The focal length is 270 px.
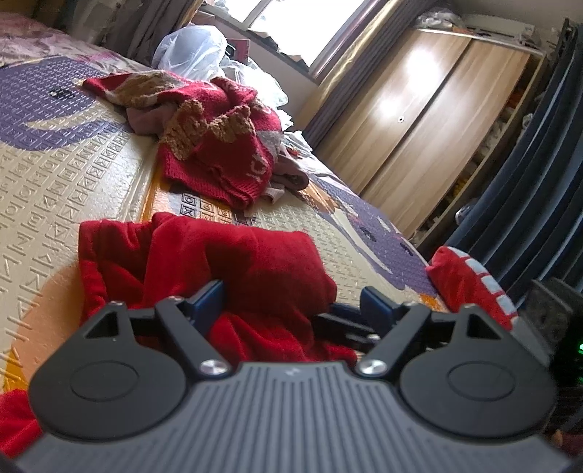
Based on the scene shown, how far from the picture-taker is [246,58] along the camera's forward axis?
133.0cm

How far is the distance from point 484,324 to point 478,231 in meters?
1.107

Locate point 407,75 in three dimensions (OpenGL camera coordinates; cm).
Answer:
(79.8, 104.9, -155.4)

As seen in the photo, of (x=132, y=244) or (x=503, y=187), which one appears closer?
(x=132, y=244)

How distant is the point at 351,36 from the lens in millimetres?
1827

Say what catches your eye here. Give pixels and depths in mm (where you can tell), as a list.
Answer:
- patterned bed mat (55, 175)
- wooden wardrobe (419, 120): 1391 mm
- plastic bag (190, 51): 913 mm
- red fleece garment (237, 262): 157 mm

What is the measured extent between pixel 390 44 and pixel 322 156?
3.704ft

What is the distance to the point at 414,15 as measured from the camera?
5.155 feet

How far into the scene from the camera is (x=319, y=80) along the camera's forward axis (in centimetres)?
197.9

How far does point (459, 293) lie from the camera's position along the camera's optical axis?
0.538m

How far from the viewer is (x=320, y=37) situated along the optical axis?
200.5 cm

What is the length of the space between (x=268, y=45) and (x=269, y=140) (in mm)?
1763

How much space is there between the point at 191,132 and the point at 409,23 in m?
2.263

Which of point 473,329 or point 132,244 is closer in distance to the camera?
point 473,329

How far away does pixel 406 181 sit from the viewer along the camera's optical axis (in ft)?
4.471

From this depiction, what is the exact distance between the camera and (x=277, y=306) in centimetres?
16.3

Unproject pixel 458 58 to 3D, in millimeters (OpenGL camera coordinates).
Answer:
(1041, 1047, -1211)

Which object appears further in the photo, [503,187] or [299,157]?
[299,157]
